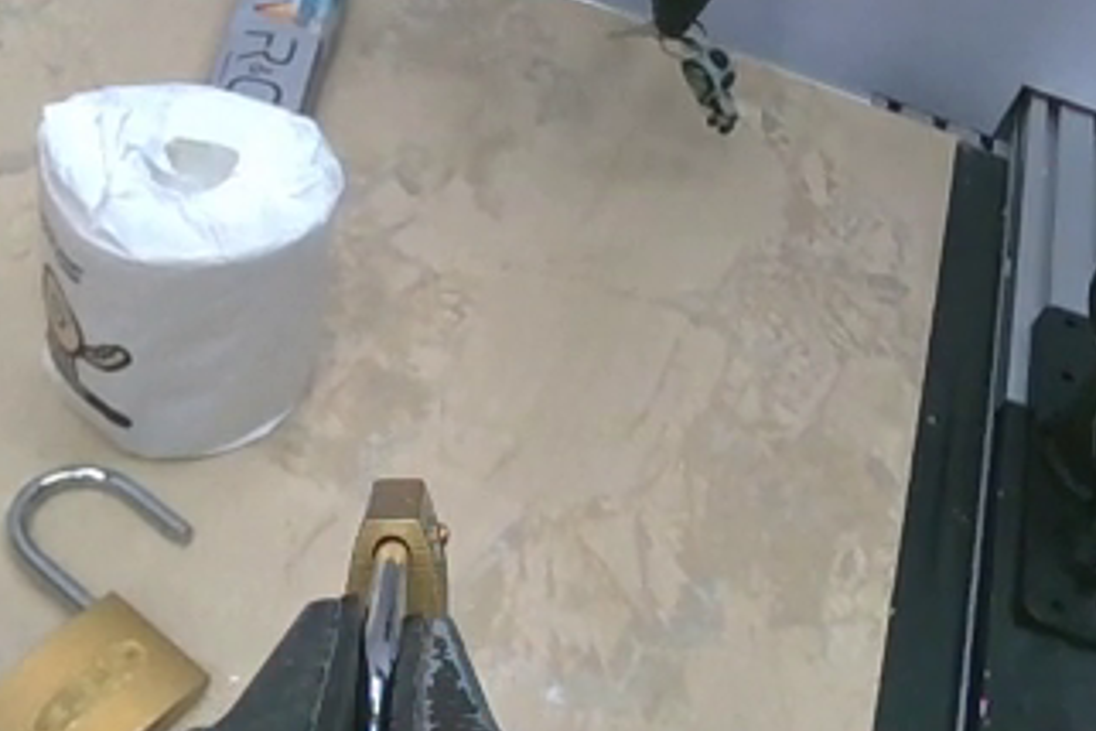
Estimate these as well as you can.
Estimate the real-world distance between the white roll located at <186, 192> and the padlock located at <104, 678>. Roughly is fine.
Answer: 17 cm
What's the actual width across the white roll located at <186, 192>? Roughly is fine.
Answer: 10 cm
